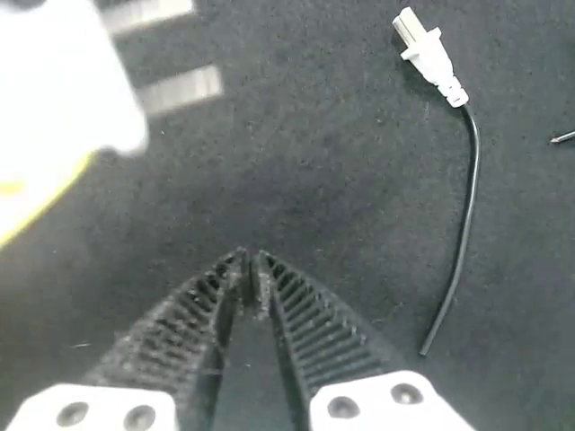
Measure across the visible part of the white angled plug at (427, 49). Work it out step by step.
Actual size ≈ 4.3 cm
Edges: (395, 18), (458, 80)
Size in pixels = sqrt((458 - 395)^2 + (80 - 18)^2) = 88 px
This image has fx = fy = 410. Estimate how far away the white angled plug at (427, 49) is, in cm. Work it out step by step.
Depth = focal length * actual size / size in pixels = 410 * 4.3 / 88 = 20.0 cm
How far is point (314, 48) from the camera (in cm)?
20.6
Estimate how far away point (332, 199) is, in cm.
19.7
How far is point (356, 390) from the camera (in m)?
0.075
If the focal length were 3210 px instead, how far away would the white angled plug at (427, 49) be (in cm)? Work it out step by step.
Depth = focal length * actual size / size in pixels = 3210 * 4.3 / 88 = 156.9 cm
